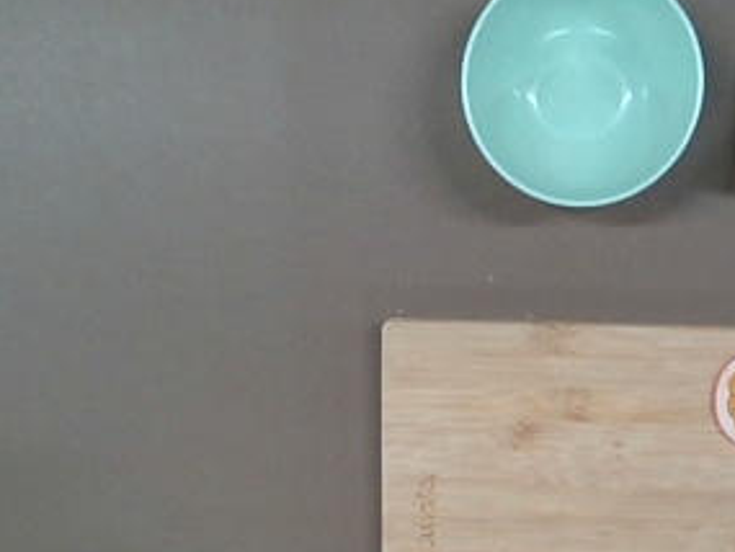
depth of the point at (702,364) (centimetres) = 53.1
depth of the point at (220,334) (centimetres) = 59.5
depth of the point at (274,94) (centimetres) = 58.1
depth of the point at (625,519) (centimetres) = 54.5
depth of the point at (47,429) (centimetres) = 61.7
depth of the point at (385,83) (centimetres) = 56.9
